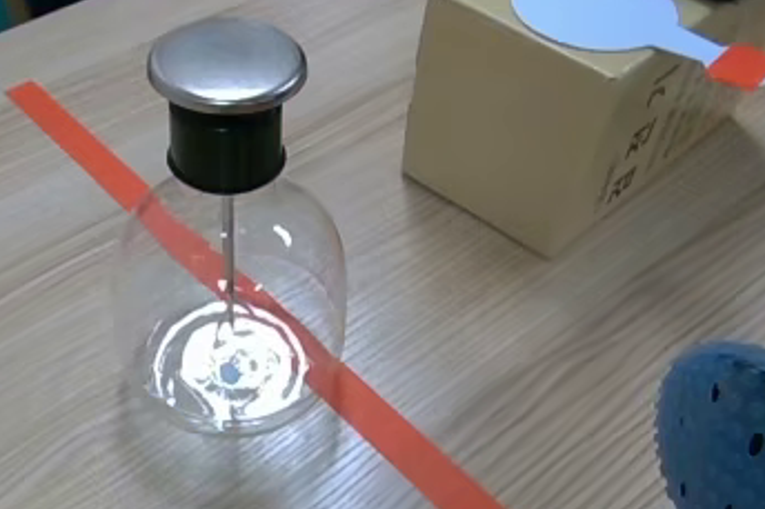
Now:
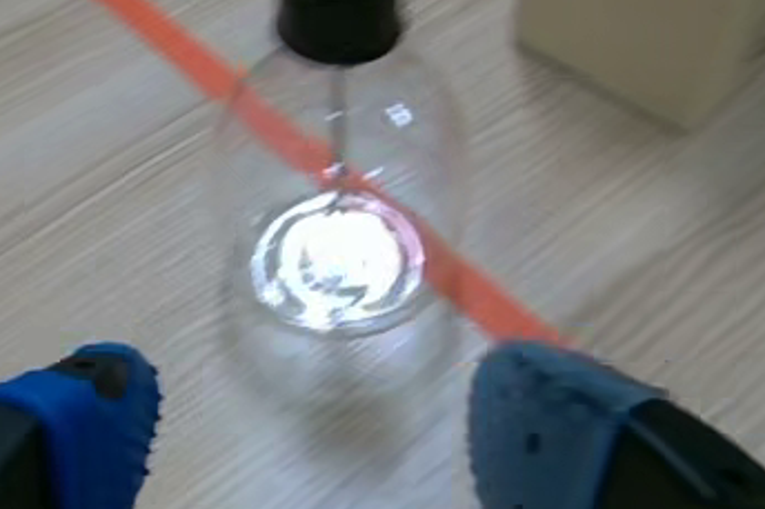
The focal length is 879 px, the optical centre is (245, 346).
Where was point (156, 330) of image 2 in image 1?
[58, 424]
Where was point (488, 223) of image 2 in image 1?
[372, 334]
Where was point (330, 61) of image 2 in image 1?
[215, 190]
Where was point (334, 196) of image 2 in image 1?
[227, 307]
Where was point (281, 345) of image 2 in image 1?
[174, 442]
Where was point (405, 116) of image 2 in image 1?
[290, 238]
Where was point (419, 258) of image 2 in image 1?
[302, 366]
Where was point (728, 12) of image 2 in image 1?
[579, 158]
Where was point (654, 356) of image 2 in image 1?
[515, 462]
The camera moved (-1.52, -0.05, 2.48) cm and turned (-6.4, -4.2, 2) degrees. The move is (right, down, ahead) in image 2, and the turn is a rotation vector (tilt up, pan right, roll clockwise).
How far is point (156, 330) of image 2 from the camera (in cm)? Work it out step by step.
Match in image 1: (58, 424)
Lens distortion: small
With the camera's turn undone = (58, 424) rotated by (6.4, 4.2, -2) degrees = (126, 330)
Parallax in x = 126 − 156 = -30 px
Pixels from centre = 126 − 245 = -119 px
Depth = (focal length × move right − pixels from centre × move ahead) ÷ parallax = (879 × (-1.52) − (-119) × 2.48) ÷ (-30) = (-1336.08 − (-295.12)) ÷ (-30) = -1040.96 ÷ (-30) = 34.7 cm
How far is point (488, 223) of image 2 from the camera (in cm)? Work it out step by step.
Match in image 1: (372, 334)
Lens distortion: small
With the camera's turn undone = (372, 334) rotated by (6.4, 4.2, -2) degrees = (438, 229)
Parallax in x = 438 − 488 = -50 px
Pixels from centre = 438 − 245 = 193 px
Depth = (focal length × move right − pixels from centre × move ahead) ÷ parallax = (879 × (-1.52) − 193 × 2.48) ÷ (-50) = (-1336.08 − 478.64) ÷ (-50) = -1814.72 ÷ (-50) = 36.3 cm
